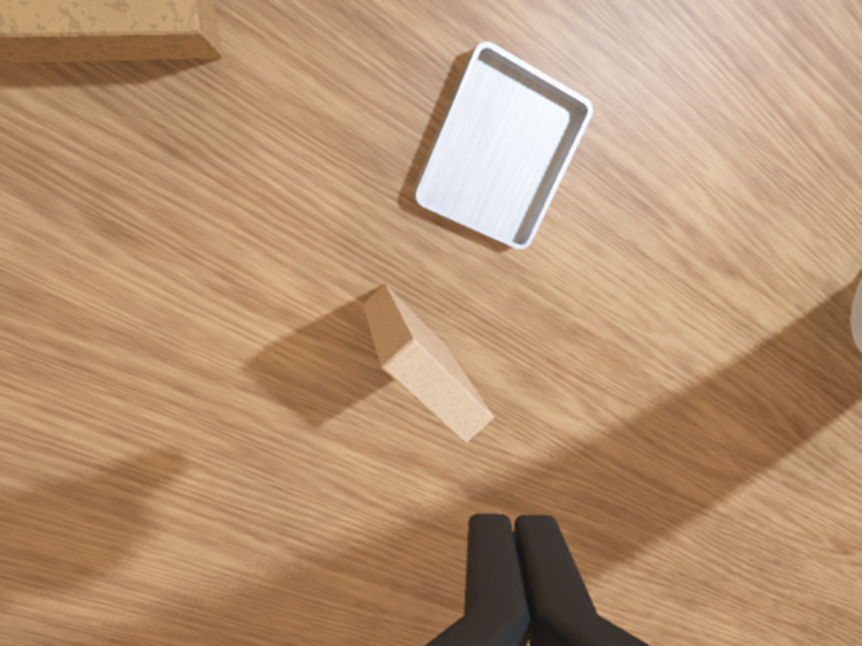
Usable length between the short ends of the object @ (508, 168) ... 65 mm
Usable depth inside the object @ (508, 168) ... 8 mm
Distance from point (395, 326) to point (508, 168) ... 96 mm
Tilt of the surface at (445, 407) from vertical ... 90°
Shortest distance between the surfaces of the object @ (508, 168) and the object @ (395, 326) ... 38 mm
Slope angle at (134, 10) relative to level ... 0°
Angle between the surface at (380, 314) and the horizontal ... 90°
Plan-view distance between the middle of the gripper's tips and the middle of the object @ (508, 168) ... 89 mm
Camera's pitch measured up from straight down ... 22°
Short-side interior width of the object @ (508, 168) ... 54 mm
